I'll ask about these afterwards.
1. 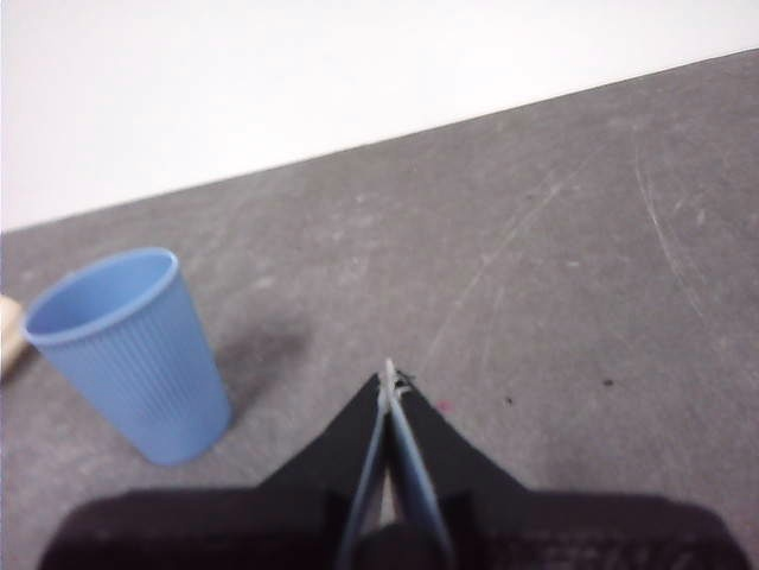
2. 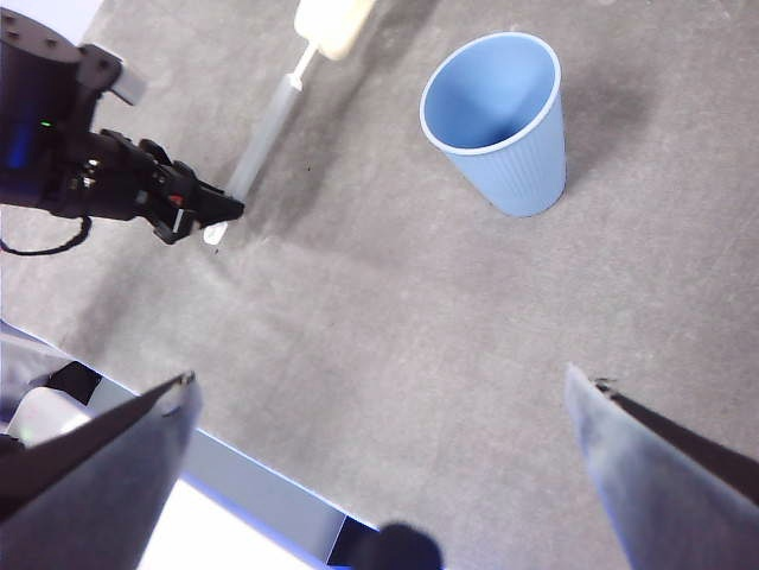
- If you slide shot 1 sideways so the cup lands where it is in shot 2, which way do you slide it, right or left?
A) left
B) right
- B) right
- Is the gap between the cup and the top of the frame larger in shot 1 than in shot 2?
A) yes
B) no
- A) yes
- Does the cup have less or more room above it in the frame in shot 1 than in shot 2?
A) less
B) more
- B) more
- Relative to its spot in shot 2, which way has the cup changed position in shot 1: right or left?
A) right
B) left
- B) left
